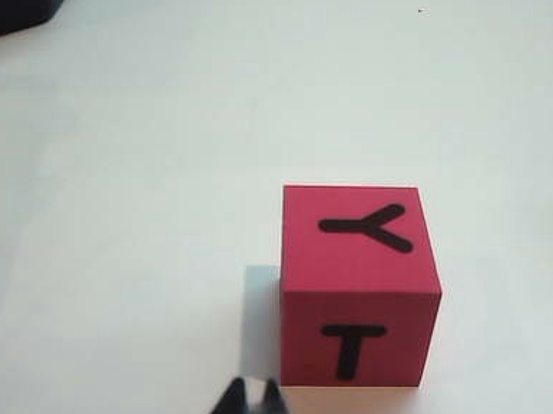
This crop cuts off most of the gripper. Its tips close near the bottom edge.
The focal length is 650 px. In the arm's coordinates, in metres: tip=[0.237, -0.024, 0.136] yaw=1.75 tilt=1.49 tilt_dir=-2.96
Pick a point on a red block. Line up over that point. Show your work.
Red block: at (358, 272)
Spot straight below the gripper: below the image
Error right in the image: about 0.023 m
Error up in the image: about 0.091 m
Image right, in the arm's axes = (cos(yaw), sin(yaw)) = (cos(1.75), sin(1.75)) = (-0.178, 0.984)
Image up, in the arm's axes = (-sin(yaw), cos(yaw)) = (-0.984, -0.178)
Move = error right * image right + error up * image up = 0.023 * (-0.178, 0.984) + 0.091 * (-0.984, -0.178) = (-0.094, 0.006) m
Target = tip + move = (0.237, -0.024) + (-0.094, 0.006) = (0.143, -0.018) m
Length of the move = sqrt((-0.094)^2 + 0.006^2) = 0.094 m
Lined up already (within 0.02 m)? 0.094 >= 0.02, so no
